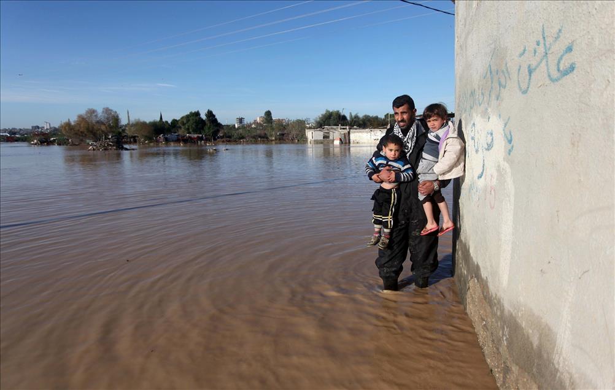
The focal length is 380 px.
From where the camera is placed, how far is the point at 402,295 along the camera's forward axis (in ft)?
12.9

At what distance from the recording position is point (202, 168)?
20.5 m

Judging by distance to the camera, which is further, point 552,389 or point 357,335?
point 357,335

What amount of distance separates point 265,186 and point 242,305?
9.33 m

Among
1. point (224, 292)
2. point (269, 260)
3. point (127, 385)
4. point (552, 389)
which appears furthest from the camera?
point (269, 260)

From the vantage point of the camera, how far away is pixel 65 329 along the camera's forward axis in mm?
3590

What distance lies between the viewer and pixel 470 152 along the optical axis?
126 inches

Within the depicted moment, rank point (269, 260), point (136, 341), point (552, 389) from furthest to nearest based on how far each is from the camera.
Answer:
point (269, 260) → point (136, 341) → point (552, 389)

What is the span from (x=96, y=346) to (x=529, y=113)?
3.67 m

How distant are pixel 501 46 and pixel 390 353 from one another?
7.60ft

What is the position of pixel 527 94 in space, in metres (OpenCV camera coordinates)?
(1.13, -0.52, 1.94)

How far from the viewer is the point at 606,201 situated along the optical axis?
4.21ft

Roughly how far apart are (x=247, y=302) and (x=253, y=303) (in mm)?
87

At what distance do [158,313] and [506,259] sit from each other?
321 cm

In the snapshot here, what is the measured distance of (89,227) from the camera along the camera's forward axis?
745 centimetres

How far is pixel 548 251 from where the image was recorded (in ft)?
5.61

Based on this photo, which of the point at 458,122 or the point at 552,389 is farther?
the point at 458,122

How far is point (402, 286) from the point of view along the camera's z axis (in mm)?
4148

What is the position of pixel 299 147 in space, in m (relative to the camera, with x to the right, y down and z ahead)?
(-1.07, -6.61, 52.56)

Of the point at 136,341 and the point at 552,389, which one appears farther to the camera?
the point at 136,341

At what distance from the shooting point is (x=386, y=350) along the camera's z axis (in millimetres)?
3012

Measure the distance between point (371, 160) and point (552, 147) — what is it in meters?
2.01

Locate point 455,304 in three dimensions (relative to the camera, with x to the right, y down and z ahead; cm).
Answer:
(143, 106, 366)
